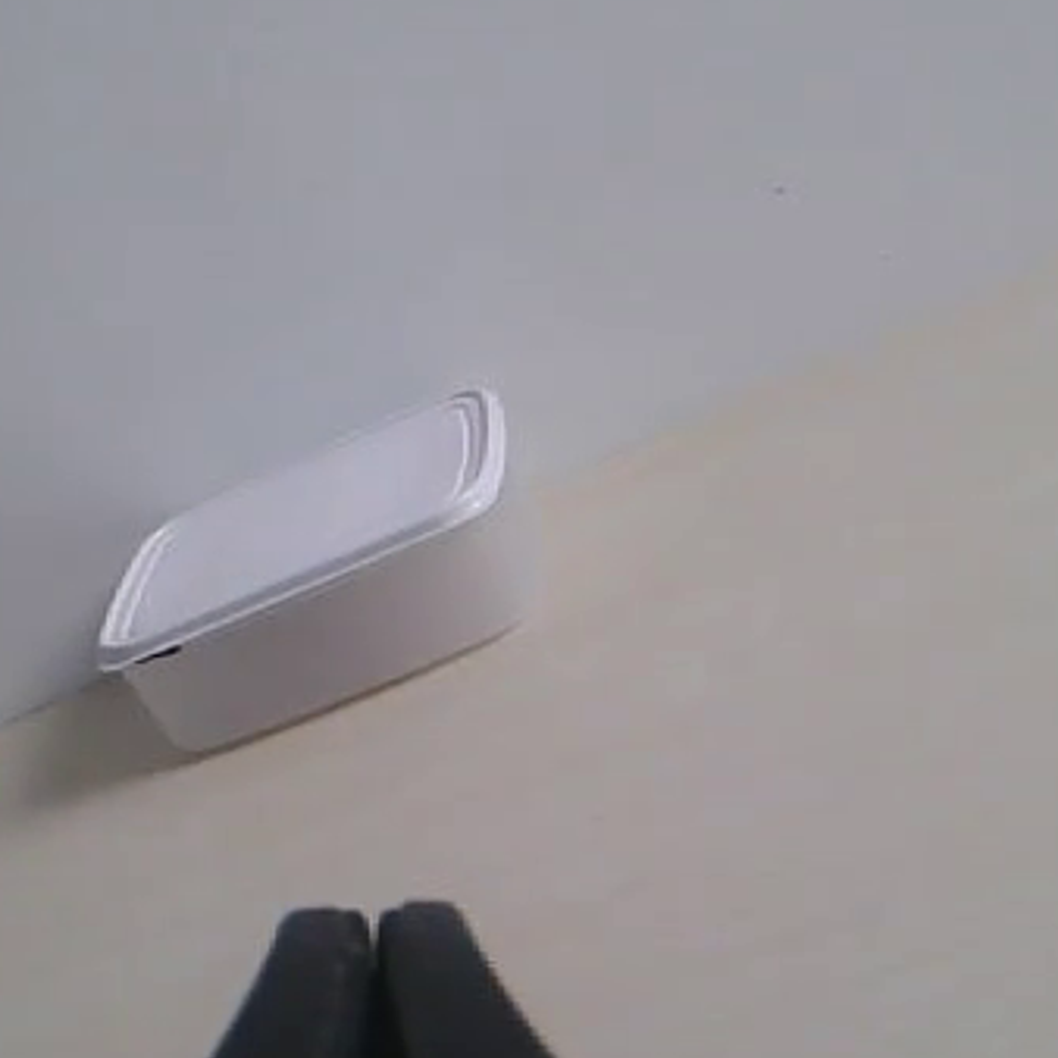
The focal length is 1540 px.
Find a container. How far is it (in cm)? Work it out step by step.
Position in the image: (370, 558)
Edges: (110, 672), (509, 500)
Span in the image = √((509 - 110)² + (672 - 500)²) = 434 px
True span ≈ 17.9 cm
Depth = focal length × true span / span in the image = 1540 × 17.9 / 434 = 63.5 cm
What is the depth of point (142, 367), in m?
0.697
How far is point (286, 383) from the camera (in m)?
0.699
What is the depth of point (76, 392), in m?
0.704
